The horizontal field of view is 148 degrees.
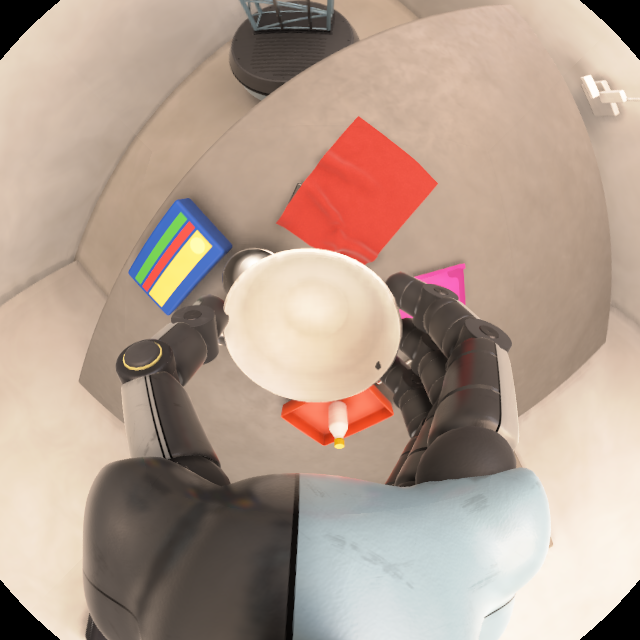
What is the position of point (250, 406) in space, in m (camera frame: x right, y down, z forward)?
(-0.230, 0.286, 0.766)

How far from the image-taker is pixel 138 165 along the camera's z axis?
1.044 meters

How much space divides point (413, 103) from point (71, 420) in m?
2.006

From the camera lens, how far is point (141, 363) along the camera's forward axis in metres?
0.081

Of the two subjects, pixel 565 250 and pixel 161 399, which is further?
pixel 565 250

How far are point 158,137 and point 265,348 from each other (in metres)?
1.639

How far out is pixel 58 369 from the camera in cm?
90.1

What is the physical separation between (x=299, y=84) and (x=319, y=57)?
2.234ft

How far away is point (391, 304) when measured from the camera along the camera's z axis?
0.140 metres

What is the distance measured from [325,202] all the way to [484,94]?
48.3 cm

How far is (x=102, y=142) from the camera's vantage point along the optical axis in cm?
73.3

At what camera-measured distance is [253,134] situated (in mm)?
390

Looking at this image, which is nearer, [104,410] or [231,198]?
[231,198]

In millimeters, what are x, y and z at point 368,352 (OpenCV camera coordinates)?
(37, 25, 184)

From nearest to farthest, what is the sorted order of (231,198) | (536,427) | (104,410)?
(231,198) → (536,427) → (104,410)

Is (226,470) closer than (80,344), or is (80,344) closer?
(226,470)

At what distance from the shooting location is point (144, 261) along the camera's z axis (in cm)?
46.0

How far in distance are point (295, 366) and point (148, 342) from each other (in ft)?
0.411

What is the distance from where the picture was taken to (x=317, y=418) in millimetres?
781

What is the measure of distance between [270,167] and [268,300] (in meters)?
0.386

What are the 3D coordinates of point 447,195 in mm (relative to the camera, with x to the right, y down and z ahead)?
(277, -270, 443)

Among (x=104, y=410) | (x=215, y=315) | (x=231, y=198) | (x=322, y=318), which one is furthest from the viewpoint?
(x=104, y=410)

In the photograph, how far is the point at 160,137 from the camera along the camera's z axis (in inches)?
38.36
